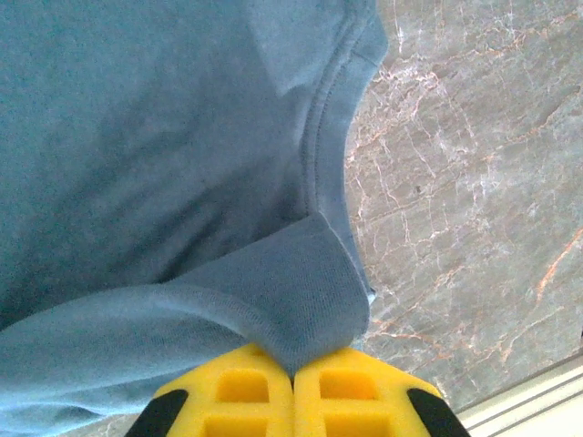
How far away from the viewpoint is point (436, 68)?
0.20 m

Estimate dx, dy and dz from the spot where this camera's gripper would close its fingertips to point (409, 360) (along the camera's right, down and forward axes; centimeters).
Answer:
(9.3, 8.3, 19.6)

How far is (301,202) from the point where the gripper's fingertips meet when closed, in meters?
0.12

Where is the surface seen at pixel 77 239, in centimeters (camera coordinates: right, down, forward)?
(-11.1, 1.2, 18.0)

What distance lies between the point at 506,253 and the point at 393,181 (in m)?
0.13

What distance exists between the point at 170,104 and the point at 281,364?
0.14 meters

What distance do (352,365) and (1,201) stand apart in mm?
178

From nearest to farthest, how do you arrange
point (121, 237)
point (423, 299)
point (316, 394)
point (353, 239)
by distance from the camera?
point (316, 394) < point (121, 237) < point (353, 239) < point (423, 299)

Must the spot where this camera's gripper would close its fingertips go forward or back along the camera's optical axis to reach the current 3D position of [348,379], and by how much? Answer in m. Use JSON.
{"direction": "back", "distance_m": 0.022}

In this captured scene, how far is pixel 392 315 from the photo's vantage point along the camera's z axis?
26.5cm

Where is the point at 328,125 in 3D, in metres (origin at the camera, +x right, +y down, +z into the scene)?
(0.018, -0.049, 0.193)

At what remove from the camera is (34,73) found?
0.15m

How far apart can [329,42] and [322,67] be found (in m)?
0.01

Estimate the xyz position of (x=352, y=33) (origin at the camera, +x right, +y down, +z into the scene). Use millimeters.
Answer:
(30, -93, 181)

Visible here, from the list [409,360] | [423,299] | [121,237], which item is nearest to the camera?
[121,237]

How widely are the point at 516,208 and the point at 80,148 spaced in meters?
0.28

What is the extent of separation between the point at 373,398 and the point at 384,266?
0.601 ft

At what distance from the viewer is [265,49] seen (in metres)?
0.17

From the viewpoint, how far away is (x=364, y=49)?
0.19 m

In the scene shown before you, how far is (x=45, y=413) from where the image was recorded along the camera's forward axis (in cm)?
18.6

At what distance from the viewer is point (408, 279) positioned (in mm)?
256

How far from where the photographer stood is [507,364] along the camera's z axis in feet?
1.09

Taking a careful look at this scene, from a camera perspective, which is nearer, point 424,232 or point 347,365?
point 347,365

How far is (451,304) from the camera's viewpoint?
0.916 ft

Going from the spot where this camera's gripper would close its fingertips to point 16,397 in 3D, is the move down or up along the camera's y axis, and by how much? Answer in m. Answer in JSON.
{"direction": "down", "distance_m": 0.046}

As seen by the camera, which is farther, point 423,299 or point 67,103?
point 423,299

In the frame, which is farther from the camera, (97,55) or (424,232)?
(424,232)
